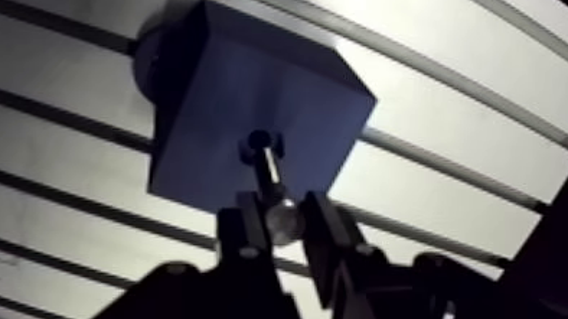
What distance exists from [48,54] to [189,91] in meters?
0.102

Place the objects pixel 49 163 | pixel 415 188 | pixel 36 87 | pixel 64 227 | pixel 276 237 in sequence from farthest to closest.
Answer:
1. pixel 415 188
2. pixel 64 227
3. pixel 49 163
4. pixel 36 87
5. pixel 276 237

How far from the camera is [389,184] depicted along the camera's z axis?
0.333 m

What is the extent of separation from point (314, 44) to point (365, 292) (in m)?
0.173

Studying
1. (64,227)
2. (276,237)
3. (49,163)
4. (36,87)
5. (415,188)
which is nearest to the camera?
(276,237)

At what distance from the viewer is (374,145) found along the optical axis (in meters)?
0.320

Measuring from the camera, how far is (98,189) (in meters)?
0.304

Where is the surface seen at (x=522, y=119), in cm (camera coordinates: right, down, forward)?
(15.6, -2.6, 33.5)

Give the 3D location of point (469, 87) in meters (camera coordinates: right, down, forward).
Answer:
(0.112, -0.042, 0.318)

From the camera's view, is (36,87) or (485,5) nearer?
(36,87)

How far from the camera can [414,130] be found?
1.043ft

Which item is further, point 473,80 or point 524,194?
point 524,194

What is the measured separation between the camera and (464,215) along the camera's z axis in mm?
356

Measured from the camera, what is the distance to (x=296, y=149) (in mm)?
231

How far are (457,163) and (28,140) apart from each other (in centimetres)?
25.5

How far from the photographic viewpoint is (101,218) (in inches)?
12.37

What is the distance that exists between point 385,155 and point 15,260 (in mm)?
239

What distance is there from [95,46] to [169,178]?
3.51 inches

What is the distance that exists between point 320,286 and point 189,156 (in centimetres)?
9.2

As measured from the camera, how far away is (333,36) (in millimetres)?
284

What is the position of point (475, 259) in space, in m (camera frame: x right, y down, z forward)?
(0.140, 0.070, 0.380)

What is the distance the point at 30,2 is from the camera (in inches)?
9.74

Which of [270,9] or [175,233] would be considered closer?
[270,9]
